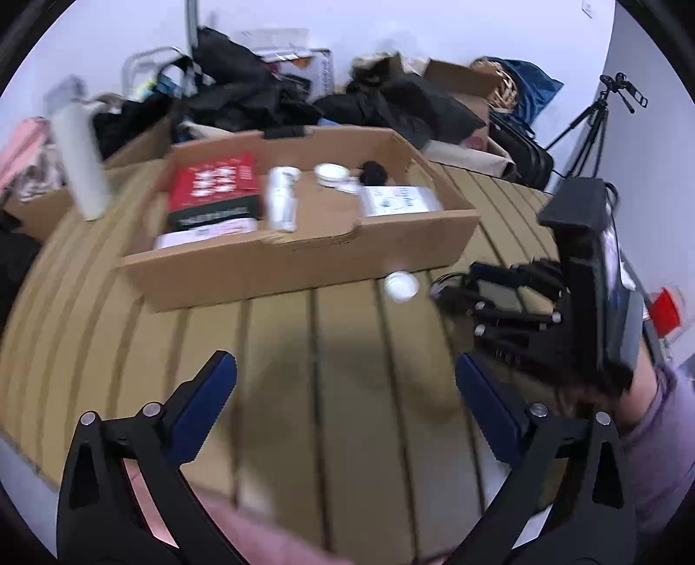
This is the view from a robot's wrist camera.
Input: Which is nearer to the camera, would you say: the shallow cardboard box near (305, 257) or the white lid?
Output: the shallow cardboard box
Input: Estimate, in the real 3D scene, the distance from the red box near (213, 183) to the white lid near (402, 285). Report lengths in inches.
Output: 9.3 inches
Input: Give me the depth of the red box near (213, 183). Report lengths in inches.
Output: 10.5 inches
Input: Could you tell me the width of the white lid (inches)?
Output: 1.2 inches
